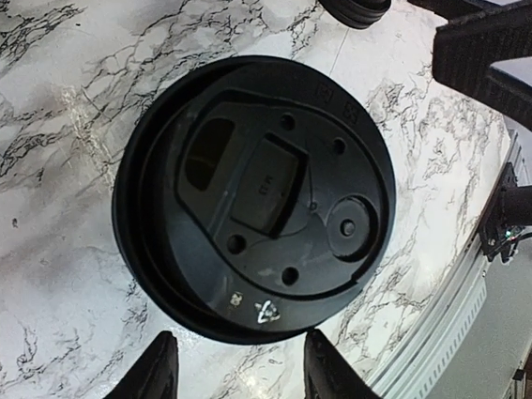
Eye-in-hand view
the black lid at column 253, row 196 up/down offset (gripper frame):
2 in up
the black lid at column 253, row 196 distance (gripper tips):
2 in
